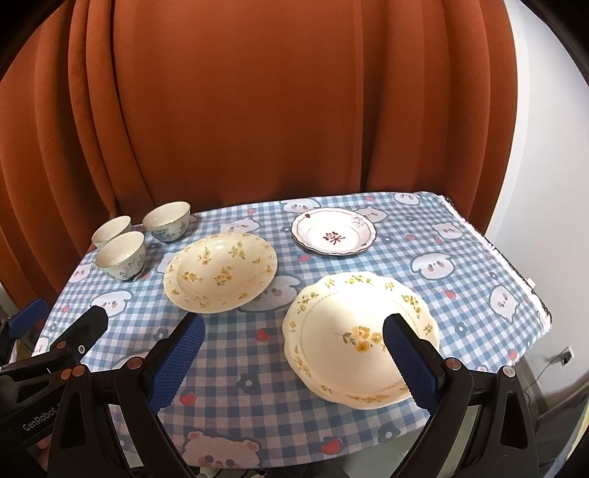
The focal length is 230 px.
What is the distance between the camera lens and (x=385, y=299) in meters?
0.326

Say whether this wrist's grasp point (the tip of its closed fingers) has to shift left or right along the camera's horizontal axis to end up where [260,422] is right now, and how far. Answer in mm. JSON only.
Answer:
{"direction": "left", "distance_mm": 39}

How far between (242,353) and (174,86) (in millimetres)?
569

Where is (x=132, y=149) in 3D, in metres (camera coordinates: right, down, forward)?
(-0.420, -0.269, 0.437)

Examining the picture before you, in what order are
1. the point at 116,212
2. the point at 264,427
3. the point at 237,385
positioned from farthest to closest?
1. the point at 116,212
2. the point at 237,385
3. the point at 264,427

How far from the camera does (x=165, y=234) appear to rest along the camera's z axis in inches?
17.44

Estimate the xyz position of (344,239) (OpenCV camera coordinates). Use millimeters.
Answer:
(108, -26, 472)

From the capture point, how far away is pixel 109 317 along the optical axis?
0.313m

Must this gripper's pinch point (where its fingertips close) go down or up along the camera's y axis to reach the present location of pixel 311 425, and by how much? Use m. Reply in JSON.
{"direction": "down", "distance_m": 0.162}

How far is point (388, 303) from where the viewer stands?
12.68 inches

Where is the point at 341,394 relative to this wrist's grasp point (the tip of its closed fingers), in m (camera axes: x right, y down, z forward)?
(0.053, 0.120, 0.082)

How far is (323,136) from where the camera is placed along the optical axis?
51.8 cm

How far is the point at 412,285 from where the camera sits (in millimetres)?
366

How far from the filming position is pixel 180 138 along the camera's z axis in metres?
0.459

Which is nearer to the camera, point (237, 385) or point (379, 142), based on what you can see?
point (237, 385)

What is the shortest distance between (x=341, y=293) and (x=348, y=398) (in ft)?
0.546

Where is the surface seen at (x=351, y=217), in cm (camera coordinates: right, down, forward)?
(13.3, -7.9, 50.6)

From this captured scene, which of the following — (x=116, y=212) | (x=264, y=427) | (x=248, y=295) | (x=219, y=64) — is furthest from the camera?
(x=116, y=212)

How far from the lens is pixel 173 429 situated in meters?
0.185

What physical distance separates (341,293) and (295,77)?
476 mm

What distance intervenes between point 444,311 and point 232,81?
0.633 m

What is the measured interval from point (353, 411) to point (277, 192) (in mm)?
547

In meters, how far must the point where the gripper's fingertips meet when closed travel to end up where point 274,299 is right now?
0.234

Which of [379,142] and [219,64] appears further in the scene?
[379,142]

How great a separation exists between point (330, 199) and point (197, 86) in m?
0.464

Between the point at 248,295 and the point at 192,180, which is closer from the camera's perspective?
the point at 248,295

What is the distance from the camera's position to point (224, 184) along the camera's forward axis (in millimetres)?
571
